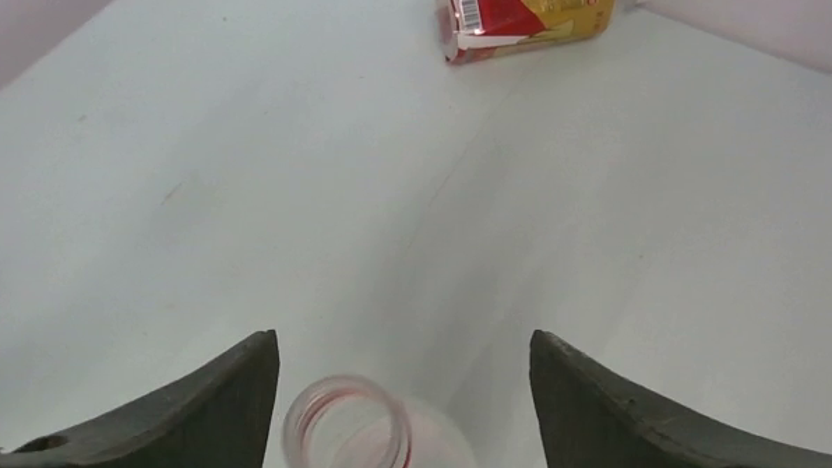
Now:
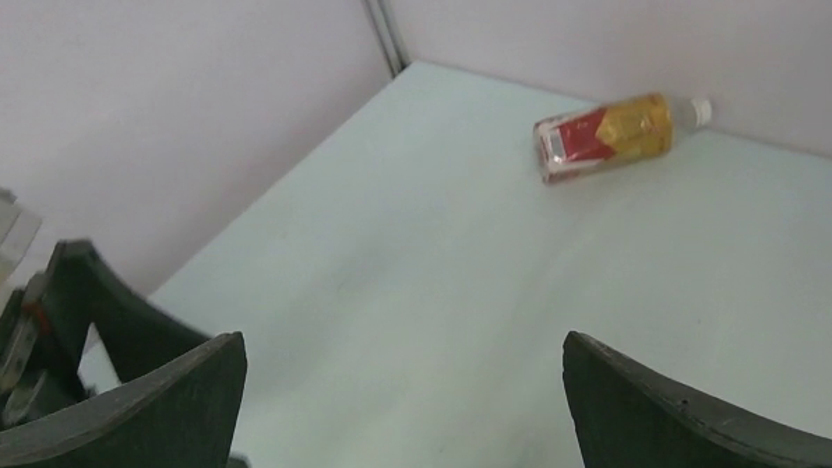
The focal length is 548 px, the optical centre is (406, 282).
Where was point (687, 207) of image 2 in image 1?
[624, 107]
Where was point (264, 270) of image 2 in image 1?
[49, 169]
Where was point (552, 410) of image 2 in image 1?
[465, 372]
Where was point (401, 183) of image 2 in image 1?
[252, 51]
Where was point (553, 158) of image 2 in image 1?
[465, 29]
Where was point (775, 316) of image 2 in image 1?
[727, 250]
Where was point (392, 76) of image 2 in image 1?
out of view
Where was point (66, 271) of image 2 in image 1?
moved
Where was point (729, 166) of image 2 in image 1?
[671, 58]
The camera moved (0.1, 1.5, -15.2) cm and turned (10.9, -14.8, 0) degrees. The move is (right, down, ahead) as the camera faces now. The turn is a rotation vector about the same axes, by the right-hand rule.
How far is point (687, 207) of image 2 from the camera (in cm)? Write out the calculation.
In image 1: (624, 107)
Lens distortion: small
Without the rotation = (624, 107) rotated by (-10.9, 14.8, 0) degrees = (796, 200)
Disparity in x = 796 - 687 = 109 px
Pixels from centre = 796 - 406 = 390 px
Depth = (focal length × move right - pixels from centre × move ahead) / disparity = (548 × 0.1 - 390 × (-15.2)) / 109 = (54.8 - (-5928)) / 109 = 5982.8 / 109 = 54.9 cm
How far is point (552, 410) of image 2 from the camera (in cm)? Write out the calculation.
In image 1: (465, 372)
Lens distortion: small
Without the rotation = (465, 372) rotated by (-10.9, 14.8, 0) degrees = (624, 495)
Disparity in y = 495 - 410 = 85 px
Pixels from centre = 495 - 282 = 213 px
Depth = (focal length × move down - pixels from centre × move ahead) / disparity = (548 × 1.5 - 213 × (-15.2)) / 85 = (822 - (-3237.6)) / 85 = 4059.6 / 85 = 47.8 cm
